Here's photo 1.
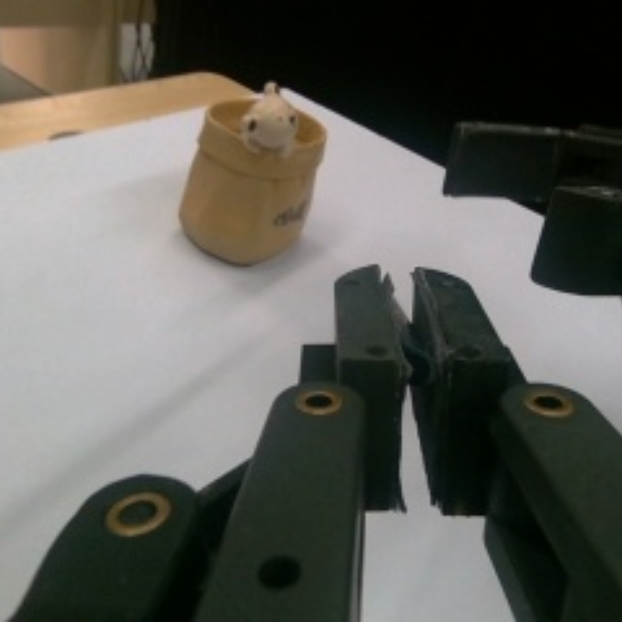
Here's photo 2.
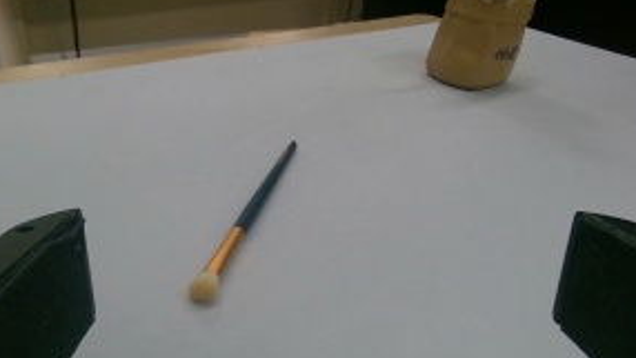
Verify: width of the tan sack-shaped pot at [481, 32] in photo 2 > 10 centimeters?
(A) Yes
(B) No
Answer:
(B) No
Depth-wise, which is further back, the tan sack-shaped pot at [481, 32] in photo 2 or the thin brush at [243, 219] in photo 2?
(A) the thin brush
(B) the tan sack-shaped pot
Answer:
(B) the tan sack-shaped pot
